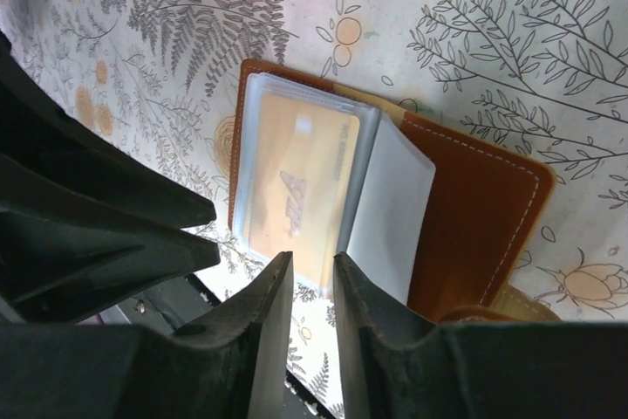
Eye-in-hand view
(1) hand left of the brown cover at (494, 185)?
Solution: yes
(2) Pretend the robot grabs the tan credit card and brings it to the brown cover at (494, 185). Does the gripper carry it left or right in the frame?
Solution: right
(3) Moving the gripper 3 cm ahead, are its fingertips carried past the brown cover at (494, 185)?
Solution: yes
